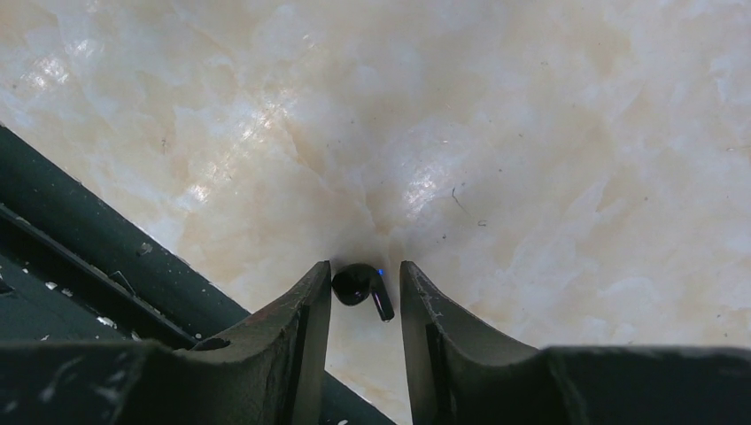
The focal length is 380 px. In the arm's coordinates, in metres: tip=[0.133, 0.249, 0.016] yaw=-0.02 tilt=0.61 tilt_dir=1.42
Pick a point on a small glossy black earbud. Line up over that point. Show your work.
Small glossy black earbud: at (358, 281)
Going straight down, the gripper lands at: (364, 264)
Error right in the image ≈ -0.003 m
Error up in the image ≈ -0.005 m
Image right, in the arm's axes = (cos(yaw), sin(yaw)) = (cos(-0.02), sin(-0.02)) = (1.000, -0.020)
Image up, in the arm's axes = (-sin(yaw), cos(yaw)) = (0.020, 1.000)
Move = error right * image right + error up * image up = -0.003 * (1.000, -0.020) + (-0.005) * (0.020, 1.000) = (-0.003, -0.005) m
Goal = tip + move = (0.133, 0.249) + (-0.003, -0.005) = (0.130, 0.244) m
Distance to move = sqrt((-0.003)^2 + (-0.005)^2) = 0.006 m
Lined up to begin with (within 0.02 m)? 0.006 < 0.02, so yes
